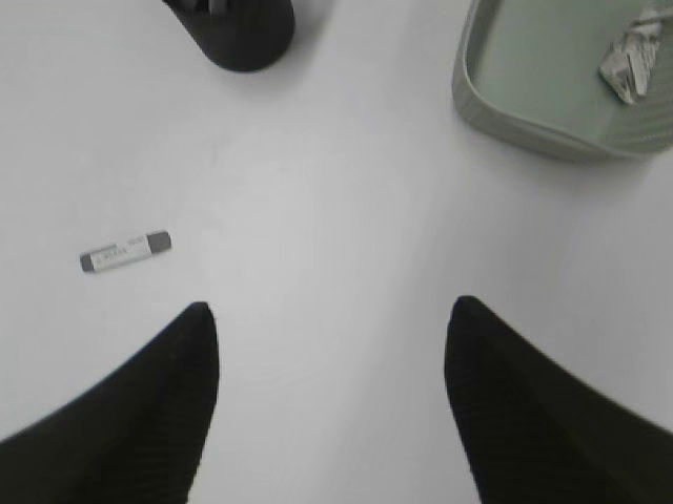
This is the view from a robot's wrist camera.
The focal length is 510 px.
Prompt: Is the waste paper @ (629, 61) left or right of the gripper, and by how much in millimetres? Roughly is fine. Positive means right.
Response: +216

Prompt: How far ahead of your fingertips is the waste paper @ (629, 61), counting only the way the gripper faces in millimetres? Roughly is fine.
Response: 283

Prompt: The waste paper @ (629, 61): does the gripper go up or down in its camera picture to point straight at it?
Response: up

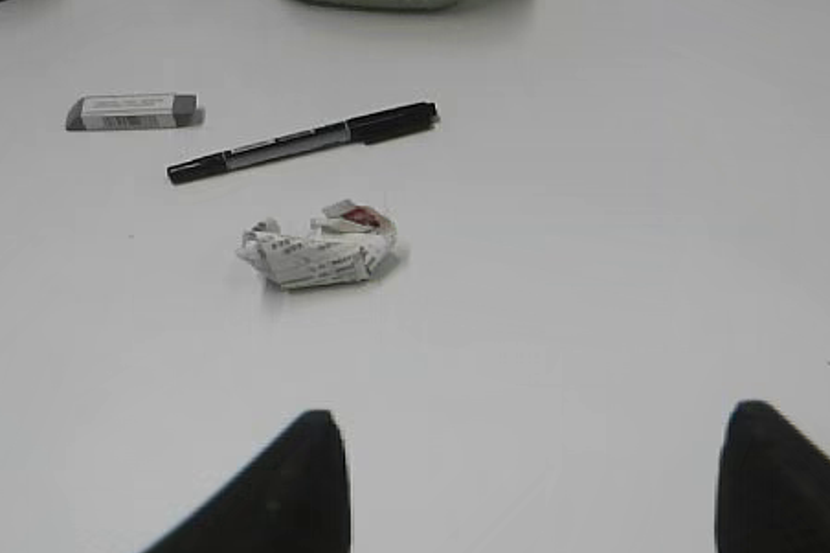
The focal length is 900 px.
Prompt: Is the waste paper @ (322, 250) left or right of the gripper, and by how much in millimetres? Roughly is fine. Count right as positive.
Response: -91

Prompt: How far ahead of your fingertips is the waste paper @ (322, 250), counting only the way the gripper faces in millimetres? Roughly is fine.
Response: 273

